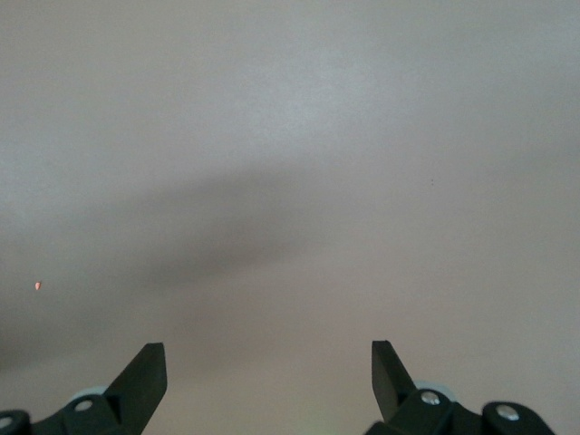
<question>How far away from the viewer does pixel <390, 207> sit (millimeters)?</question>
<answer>Its depth is about 569 millimeters.</answer>
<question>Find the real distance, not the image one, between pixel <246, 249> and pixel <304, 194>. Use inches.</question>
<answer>I'd say 5.0 inches.</answer>
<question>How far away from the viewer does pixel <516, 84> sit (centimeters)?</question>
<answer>Its depth is about 54.1 centimeters.</answer>
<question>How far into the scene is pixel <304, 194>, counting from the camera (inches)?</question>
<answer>Approximately 21.8 inches.</answer>
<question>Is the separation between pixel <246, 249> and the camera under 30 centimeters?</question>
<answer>No.</answer>
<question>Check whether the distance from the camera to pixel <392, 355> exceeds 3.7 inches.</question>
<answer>Yes.</answer>
